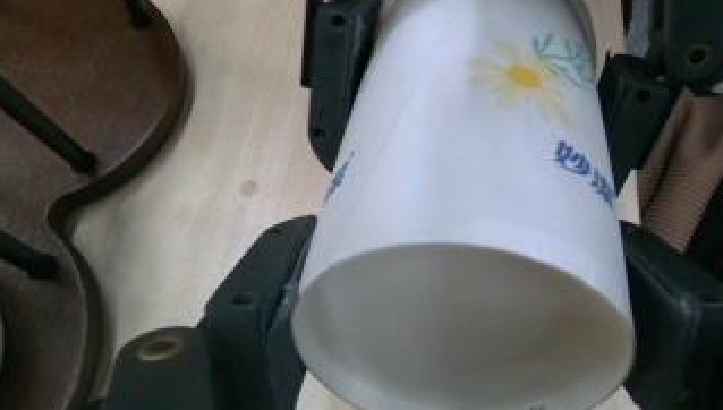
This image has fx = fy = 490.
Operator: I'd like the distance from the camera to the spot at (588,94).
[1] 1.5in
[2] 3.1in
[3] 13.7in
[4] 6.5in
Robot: [2] 3.1in
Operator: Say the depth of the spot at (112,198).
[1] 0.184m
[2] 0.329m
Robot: [1] 0.184m
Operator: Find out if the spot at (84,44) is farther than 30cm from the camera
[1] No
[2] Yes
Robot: [1] No
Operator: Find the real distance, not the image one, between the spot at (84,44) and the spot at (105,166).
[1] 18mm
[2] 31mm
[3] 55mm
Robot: [3] 55mm
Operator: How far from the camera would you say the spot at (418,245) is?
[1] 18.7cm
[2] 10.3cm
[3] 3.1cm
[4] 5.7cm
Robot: [4] 5.7cm
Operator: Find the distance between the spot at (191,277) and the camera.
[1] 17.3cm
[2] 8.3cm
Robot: [1] 17.3cm
